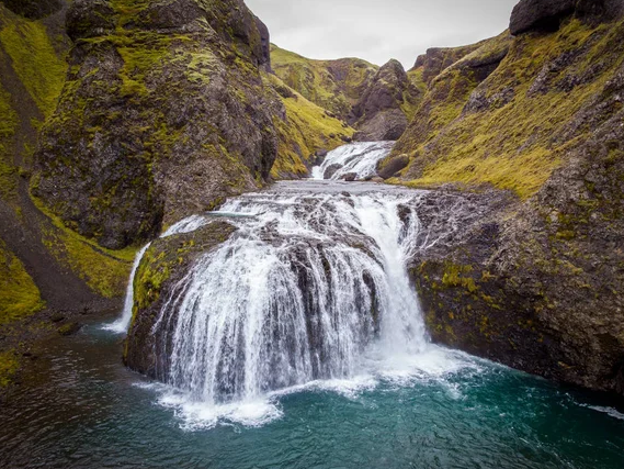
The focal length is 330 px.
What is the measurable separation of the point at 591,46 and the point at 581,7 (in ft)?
19.2

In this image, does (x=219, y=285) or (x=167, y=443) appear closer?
(x=167, y=443)

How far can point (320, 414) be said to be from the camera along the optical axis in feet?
38.0

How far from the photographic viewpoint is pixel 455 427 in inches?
432

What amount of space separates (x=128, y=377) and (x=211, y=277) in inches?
205

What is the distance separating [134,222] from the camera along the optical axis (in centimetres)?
2650

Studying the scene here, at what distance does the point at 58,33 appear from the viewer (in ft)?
137

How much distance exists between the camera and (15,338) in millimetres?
16632

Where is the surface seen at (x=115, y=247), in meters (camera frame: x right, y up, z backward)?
(-15.61, -1.05, -26.00)

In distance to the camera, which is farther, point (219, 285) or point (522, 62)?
point (522, 62)

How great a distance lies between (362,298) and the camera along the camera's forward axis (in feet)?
51.8

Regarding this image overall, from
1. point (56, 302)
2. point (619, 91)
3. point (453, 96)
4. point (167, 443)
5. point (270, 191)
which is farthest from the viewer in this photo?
point (453, 96)

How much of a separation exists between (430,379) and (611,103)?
54.8 feet

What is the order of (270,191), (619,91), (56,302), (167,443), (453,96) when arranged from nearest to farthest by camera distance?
(167,443) < (619,91) < (56,302) < (270,191) < (453,96)

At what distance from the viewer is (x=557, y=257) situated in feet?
43.1

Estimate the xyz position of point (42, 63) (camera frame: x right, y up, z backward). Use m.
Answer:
(-30.46, 19.30, -37.17)

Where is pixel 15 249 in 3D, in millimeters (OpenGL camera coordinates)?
(-19843, -1032, -21884)

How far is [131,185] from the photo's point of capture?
26.9 m

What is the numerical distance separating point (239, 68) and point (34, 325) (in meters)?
31.8

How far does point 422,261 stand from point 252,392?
10591mm

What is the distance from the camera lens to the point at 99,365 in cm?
1448

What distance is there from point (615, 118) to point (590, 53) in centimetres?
1602

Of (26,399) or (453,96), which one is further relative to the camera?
(453,96)
